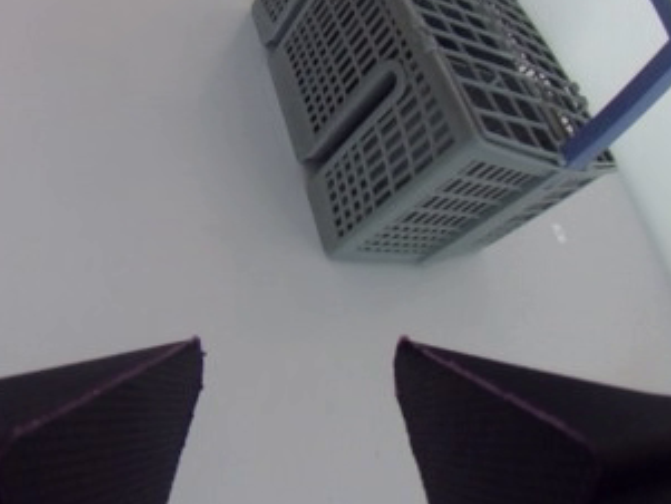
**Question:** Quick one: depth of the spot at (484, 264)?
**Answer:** About 0.355 m.

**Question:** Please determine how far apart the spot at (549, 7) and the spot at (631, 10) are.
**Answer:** About 0.146 m.

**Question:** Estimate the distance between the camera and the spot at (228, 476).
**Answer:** About 0.199 m.

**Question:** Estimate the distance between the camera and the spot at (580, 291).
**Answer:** About 0.419 m.

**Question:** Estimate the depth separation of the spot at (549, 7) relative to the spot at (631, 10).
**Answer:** About 0.108 m.

